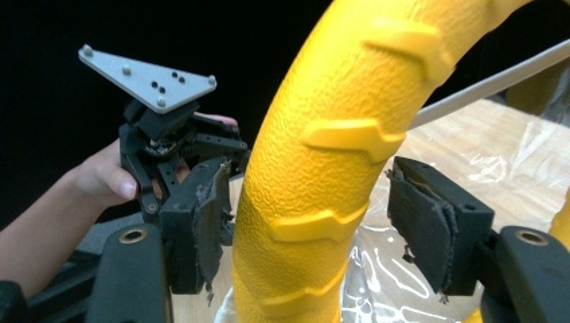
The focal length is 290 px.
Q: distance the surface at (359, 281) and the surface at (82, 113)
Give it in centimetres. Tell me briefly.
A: The distance is about 116.5 centimetres.
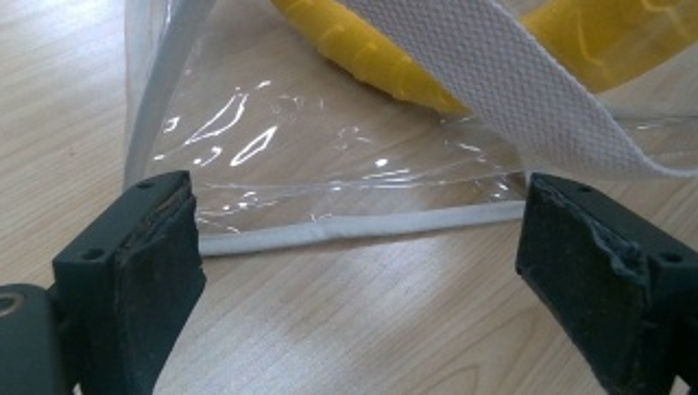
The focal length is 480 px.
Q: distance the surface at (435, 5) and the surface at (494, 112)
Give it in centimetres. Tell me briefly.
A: The distance is about 3.0 centimetres.
